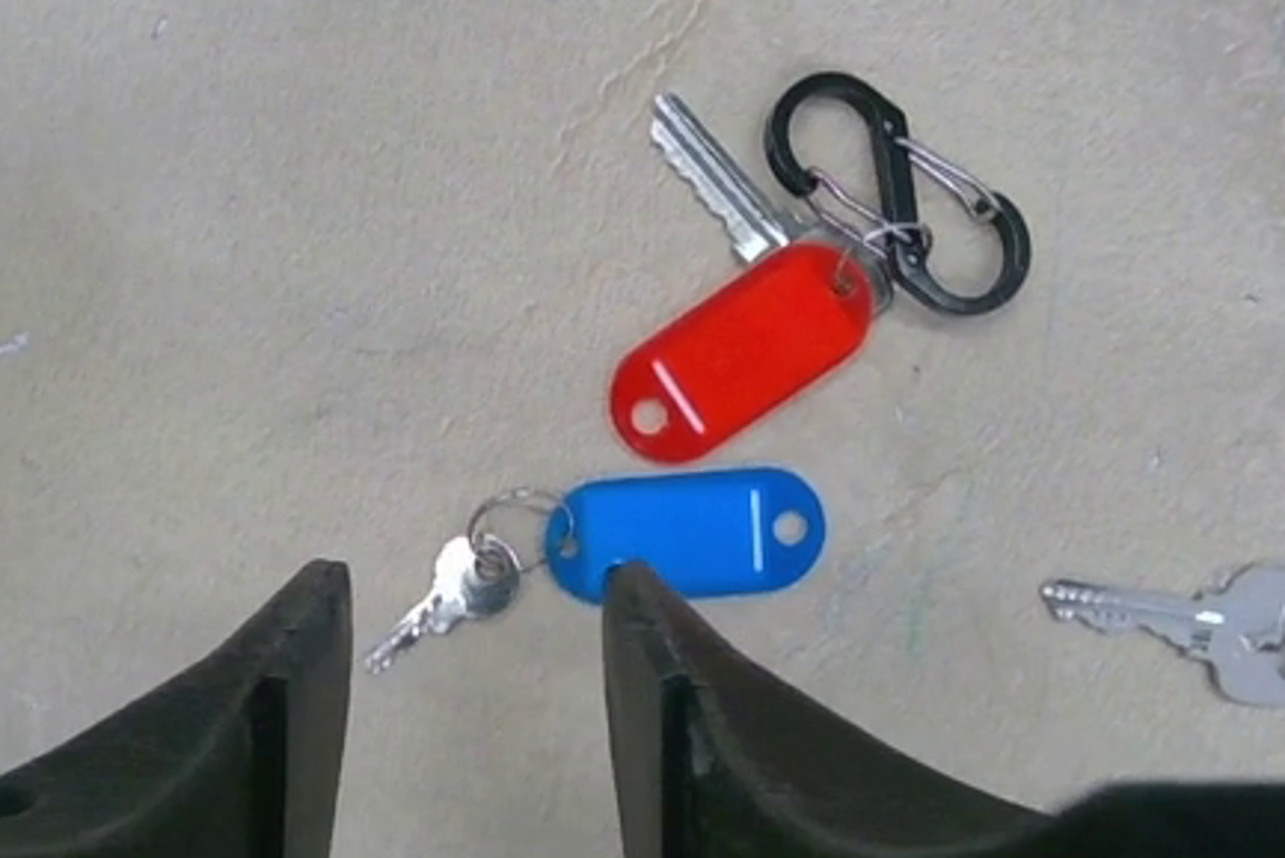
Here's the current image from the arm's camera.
Split the photo with one vertical cut so the red tag located at x=784, y=322 and the silver key located at x=476, y=580 land in different parts: is the red tag located at x=784, y=322 in the left or right part?
[1] right
[2] left
[1]
To slide the silver key located at x=476, y=580 toward the blue key tag located at x=725, y=529, which way should I push it, right or left, from the camera's view?
[1] right
[2] left
[1]
